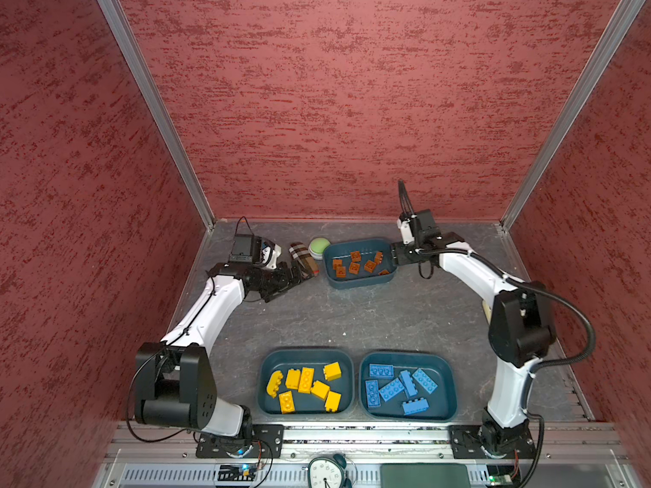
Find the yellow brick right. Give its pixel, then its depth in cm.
(332, 371), 84.3 cm
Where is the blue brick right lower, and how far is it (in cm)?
(429, 385), 83.6 cm
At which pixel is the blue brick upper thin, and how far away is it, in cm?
(383, 370), 84.9 cm
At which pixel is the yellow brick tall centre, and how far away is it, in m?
(308, 373), 0.851 m
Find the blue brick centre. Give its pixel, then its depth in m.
(394, 387), 0.818 m
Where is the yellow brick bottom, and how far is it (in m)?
(332, 402), 0.785 m
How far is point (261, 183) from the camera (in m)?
1.141
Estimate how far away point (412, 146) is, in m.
1.027
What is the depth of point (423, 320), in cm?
97.6
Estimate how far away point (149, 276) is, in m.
0.890
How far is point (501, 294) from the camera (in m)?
0.527
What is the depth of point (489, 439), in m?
0.673
